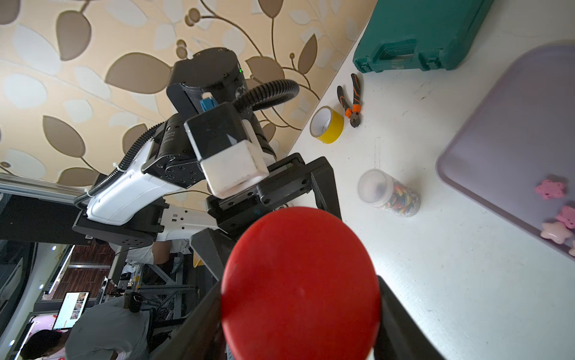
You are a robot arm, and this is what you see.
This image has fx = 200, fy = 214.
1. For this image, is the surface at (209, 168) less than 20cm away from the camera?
yes
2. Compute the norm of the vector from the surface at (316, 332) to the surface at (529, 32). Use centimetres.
49.5
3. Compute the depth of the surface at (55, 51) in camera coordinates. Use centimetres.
46.8
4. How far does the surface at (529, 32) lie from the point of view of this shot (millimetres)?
306
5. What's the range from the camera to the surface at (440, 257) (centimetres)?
32.1
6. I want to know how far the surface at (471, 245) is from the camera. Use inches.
11.7
